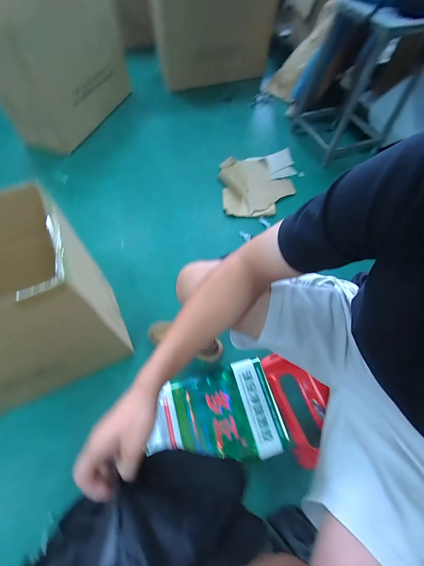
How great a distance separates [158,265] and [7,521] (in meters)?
0.960

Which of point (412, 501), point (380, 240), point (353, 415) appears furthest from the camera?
point (353, 415)

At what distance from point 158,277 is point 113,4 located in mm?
1819

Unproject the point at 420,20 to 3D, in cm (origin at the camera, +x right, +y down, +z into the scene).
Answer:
(66.1, -83.0, 78.7)

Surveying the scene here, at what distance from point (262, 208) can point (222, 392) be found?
952 mm

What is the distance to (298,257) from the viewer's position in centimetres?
32.6

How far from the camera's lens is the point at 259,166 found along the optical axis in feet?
4.296

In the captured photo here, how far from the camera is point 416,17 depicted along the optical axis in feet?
2.529

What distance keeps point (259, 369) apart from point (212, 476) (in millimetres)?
322

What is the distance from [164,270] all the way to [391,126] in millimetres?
1343

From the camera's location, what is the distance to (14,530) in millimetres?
672

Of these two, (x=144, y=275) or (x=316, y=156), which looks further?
(x=316, y=156)

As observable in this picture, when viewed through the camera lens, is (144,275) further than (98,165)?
No

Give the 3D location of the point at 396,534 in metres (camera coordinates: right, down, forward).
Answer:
(0.245, 0.333, 0.329)

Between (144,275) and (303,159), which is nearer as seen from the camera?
(144,275)

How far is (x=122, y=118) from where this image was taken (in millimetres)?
1511

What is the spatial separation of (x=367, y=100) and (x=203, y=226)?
114.4cm

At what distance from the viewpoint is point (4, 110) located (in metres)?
1.538

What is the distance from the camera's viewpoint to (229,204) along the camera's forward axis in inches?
49.28

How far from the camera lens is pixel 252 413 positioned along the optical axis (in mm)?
639

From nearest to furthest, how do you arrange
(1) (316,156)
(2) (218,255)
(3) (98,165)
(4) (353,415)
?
(4) (353,415)
(2) (218,255)
(1) (316,156)
(3) (98,165)

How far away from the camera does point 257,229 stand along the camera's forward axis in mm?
1164

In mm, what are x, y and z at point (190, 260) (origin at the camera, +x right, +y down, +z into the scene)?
(-106, -108, 1201)
